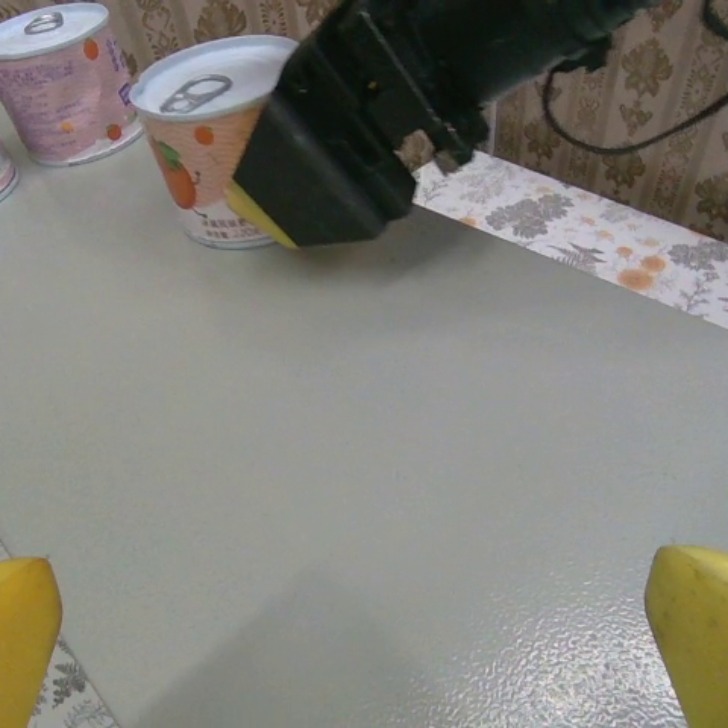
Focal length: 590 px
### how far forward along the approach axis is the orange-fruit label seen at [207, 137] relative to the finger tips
16.8cm

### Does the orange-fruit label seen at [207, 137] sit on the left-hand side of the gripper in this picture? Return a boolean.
true

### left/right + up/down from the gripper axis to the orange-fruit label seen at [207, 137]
5.3cm left, 5.2cm up

